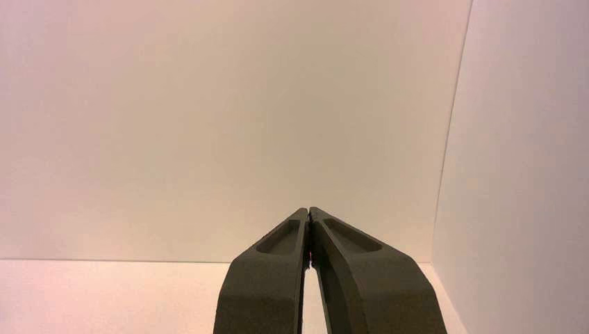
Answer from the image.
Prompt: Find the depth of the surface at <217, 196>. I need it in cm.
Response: 62.8cm

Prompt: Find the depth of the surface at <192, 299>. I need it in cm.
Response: 59.1cm

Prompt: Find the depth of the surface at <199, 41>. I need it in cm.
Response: 52.2cm

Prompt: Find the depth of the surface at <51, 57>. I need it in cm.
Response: 54.5cm

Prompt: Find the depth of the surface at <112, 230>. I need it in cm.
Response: 67.4cm

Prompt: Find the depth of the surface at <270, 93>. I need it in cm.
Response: 54.8cm

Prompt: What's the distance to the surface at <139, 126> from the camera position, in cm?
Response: 58.2cm

